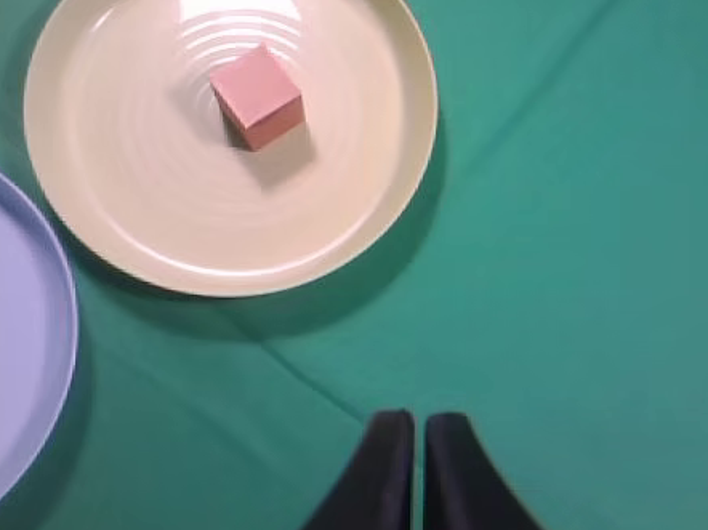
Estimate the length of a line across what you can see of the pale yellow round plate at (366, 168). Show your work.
Physical span ≈ 18.9 cm
Opposite edges: (24, 108), (438, 108)
Apparent span = 438 - 24 = 414 px
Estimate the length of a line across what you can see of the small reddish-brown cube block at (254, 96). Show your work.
Physical span ≈ 4.1 cm
Opposite edges: (234, 57), (277, 138)
Apparent span = sqrt((277 - 234)^2 + (138 - 57)^2) = 92 px
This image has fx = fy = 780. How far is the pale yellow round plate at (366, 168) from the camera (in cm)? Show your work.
Distance = focal length * physical span / apparent span = 780 * 18.9 / 414 = 35.6 cm
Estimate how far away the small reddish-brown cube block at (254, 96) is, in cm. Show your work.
Distance = focal length * physical span / apparent span = 780 * 4.1 / 92 = 34.8 cm
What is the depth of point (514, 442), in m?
0.36
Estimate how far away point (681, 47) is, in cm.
41.6
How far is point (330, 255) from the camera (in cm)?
36.4
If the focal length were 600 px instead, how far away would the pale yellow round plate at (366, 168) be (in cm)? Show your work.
Distance = focal length * physical span / apparent span = 600 * 18.9 / 414 = 27.4 cm
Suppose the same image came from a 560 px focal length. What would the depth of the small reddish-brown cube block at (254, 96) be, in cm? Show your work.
Distance = focal length * physical span / apparent span = 560 * 4.1 / 92 = 25.0 cm
